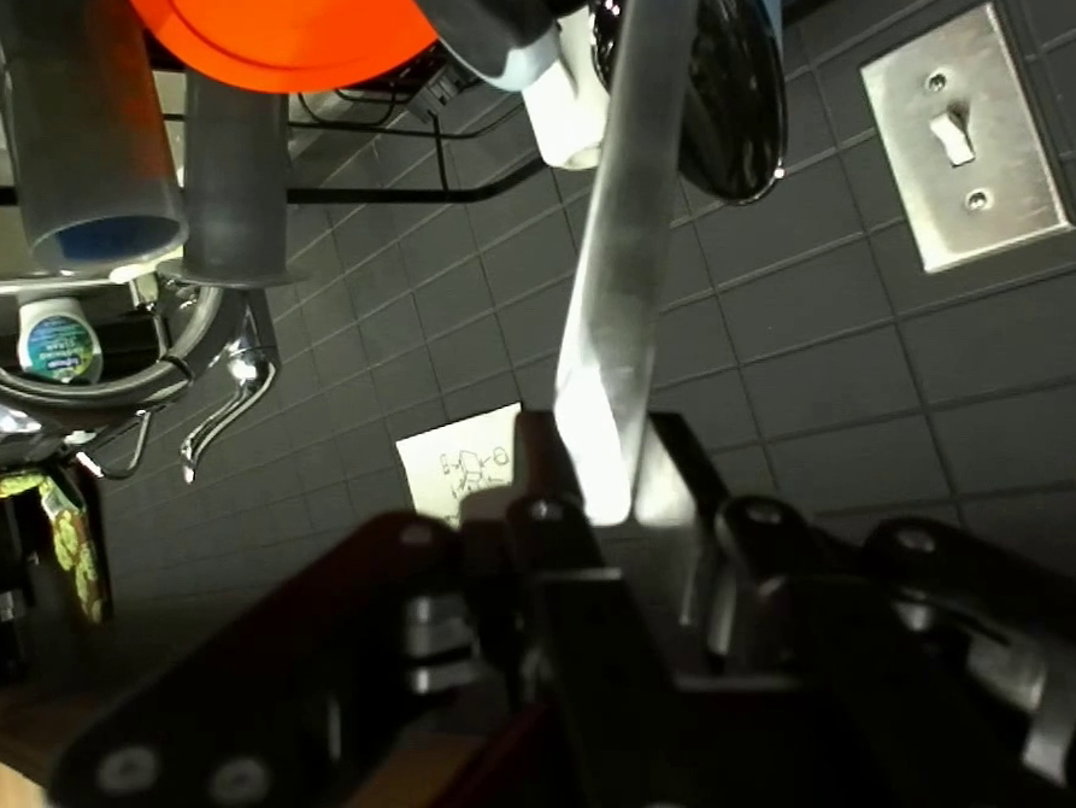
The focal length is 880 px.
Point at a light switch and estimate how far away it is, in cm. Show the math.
Pixel: (942, 86)
Edges: (924, 35), (1000, 251)
Span in the image = √((1000 - 924)² + (251 - 35)²) = 229 px
Actual span ≈ 11.1 cm
Depth = focal length · actual span / span in the image = 880 · 11.1 / 229 = 42.7 cm
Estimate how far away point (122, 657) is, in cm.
162.0
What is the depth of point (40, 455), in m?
1.563
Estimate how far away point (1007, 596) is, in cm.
10.7
